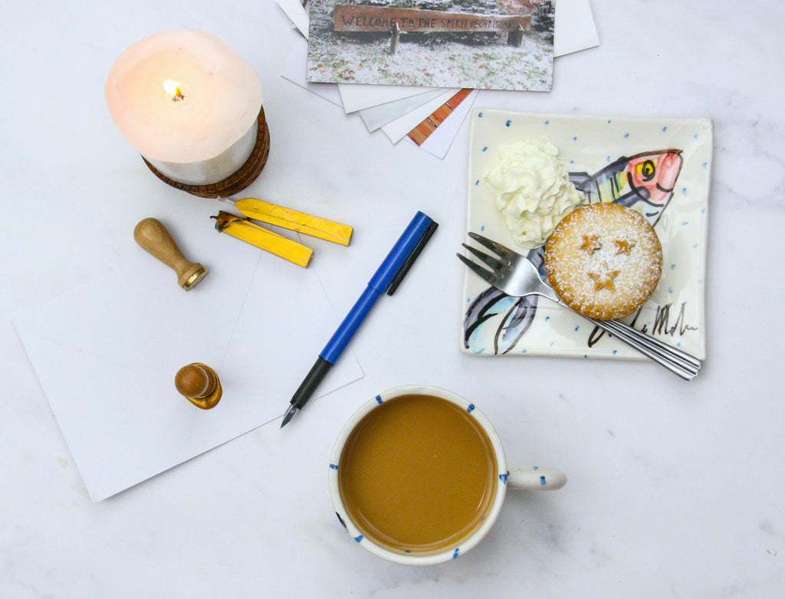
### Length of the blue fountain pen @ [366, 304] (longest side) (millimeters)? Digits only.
153

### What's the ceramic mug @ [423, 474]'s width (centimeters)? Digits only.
9.5

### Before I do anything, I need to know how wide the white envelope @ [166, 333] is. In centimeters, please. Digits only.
17.6

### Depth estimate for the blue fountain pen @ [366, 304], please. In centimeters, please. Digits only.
49.6

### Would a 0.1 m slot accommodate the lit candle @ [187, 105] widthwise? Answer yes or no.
yes

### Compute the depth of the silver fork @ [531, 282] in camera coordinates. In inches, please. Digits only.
19.3

